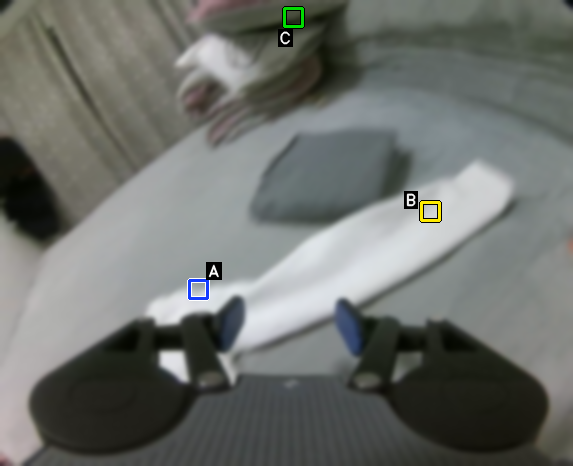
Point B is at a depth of 27 centimeters.
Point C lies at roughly 54 centimeters from the camera.
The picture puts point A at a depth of 35 centimeters.
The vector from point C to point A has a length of 71 centimeters.
